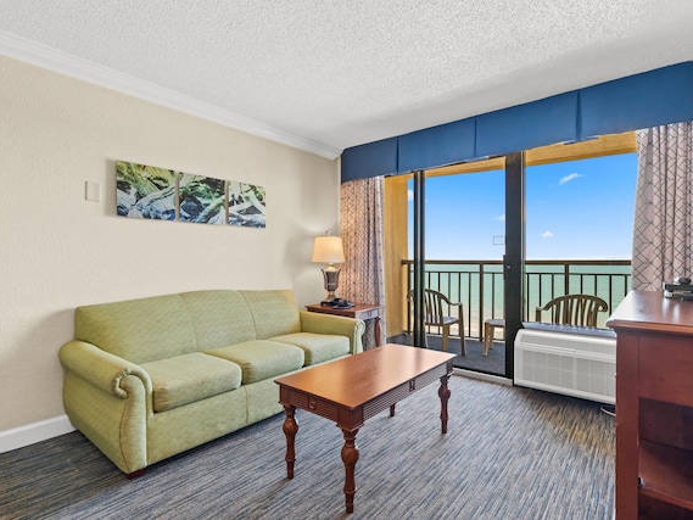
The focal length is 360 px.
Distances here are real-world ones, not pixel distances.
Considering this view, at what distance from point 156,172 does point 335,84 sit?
1.57 m

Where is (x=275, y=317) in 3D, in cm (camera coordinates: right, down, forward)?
(-65, 54, 341)

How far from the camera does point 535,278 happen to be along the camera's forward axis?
413cm

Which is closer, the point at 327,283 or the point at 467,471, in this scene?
the point at 467,471

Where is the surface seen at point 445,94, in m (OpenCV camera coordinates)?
(0.81, -1.34, 2.90)

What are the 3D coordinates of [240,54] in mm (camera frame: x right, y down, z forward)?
(-680, -1332, 2373)

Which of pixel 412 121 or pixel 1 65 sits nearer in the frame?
pixel 1 65

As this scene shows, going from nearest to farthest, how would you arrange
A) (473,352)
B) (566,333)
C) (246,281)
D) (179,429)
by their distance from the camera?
(179,429)
(566,333)
(246,281)
(473,352)

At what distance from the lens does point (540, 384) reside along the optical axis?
2976 mm

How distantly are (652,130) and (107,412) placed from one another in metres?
3.96

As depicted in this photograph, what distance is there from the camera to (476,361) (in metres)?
3.94

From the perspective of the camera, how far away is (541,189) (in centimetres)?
331

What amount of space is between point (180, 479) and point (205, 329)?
1170mm

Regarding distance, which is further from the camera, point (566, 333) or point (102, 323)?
point (566, 333)

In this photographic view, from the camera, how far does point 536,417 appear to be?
8.47ft

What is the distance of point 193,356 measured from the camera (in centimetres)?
265

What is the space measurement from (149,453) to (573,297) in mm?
3388

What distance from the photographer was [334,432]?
95.8 inches

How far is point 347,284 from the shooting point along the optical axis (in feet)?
14.3

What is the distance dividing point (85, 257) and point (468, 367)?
11.3 ft

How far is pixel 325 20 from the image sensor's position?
2019 mm

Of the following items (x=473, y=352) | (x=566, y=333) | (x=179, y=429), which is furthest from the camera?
(x=473, y=352)

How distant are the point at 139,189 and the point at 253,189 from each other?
1.02m
